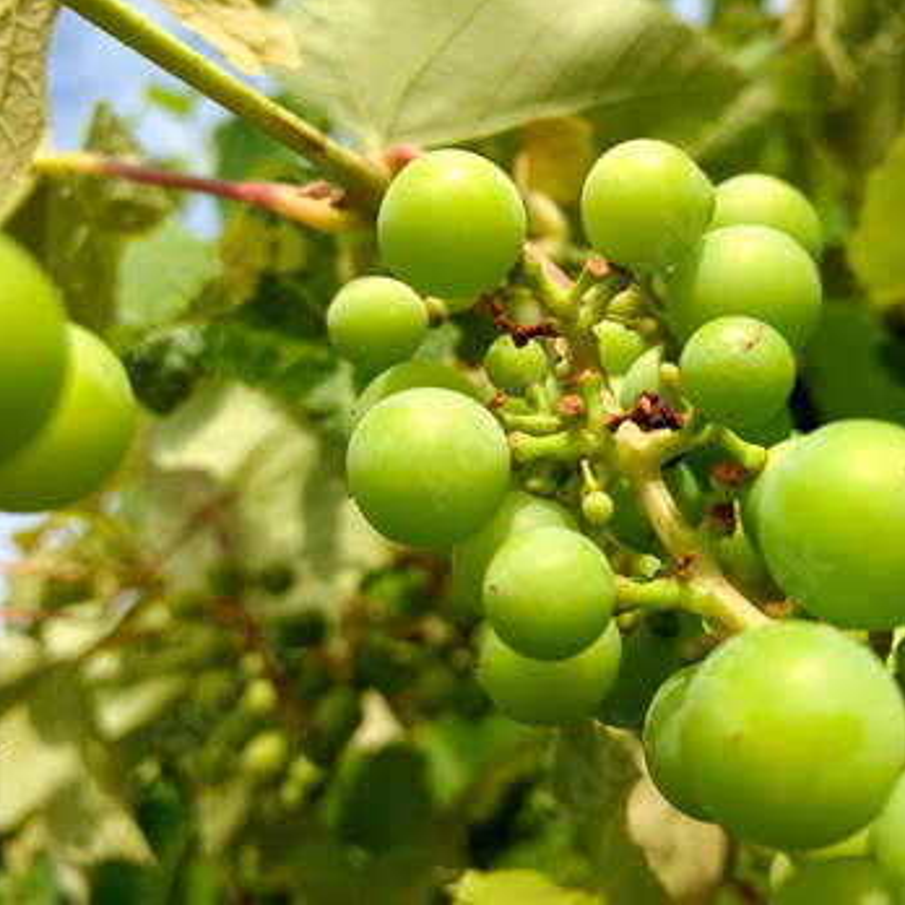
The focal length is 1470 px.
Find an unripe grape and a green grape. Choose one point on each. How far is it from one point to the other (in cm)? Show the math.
Unripe grape: pixel (867, 524), depth ≈ 10.3 cm
Green grape: pixel (794, 734), depth ≈ 9.5 cm
Gap across the image ≈ 1.4 cm
Depth gap = 10.3 − 9.5 = 0.8 cm
Straight-line distance = √(gap across the image² + depth gap²) = √(1.4² + 0.8²) = 1.6 cm
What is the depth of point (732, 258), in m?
0.12
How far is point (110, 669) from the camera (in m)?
0.26
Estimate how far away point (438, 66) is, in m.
0.17
